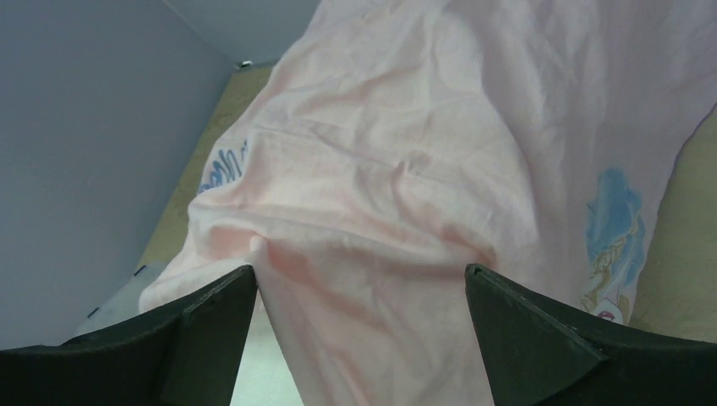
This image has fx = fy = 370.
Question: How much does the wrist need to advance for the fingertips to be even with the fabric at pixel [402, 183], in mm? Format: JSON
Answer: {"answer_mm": 62}

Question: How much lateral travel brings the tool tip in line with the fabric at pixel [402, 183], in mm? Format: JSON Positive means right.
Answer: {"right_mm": 22}

